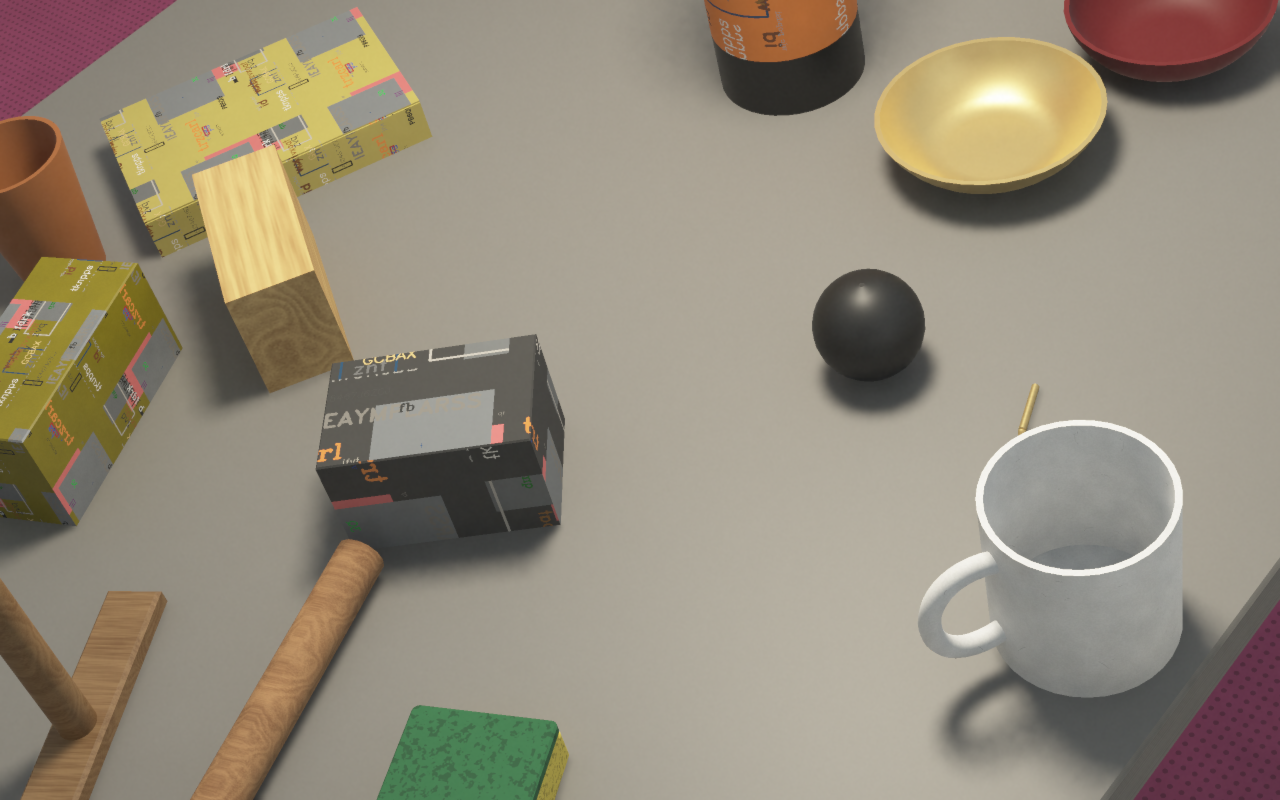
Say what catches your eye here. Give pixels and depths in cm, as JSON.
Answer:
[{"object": "book", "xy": [258, 103], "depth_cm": 121.8}]

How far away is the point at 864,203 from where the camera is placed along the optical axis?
1.084 m

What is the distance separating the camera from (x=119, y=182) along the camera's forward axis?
1.239 meters

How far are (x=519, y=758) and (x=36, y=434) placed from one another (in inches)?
12.94

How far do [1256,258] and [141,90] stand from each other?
28.91 inches

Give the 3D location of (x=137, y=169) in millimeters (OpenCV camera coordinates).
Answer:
(-310, -142, 1196)

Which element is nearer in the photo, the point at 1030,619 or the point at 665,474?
the point at 1030,619

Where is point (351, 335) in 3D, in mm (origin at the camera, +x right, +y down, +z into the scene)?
(-163, -36, 1095)

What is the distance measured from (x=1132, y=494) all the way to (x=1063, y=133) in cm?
29.9

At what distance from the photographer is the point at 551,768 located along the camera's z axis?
2.788ft

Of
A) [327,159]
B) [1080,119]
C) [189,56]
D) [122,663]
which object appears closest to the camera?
[122,663]

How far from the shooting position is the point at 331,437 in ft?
3.111

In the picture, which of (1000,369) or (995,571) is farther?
(1000,369)

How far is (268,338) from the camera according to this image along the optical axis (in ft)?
3.445

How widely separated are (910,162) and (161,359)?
0.435m

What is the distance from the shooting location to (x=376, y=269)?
1.130 metres

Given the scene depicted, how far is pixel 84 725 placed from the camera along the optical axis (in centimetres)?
91.7

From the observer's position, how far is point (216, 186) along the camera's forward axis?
3.599 feet
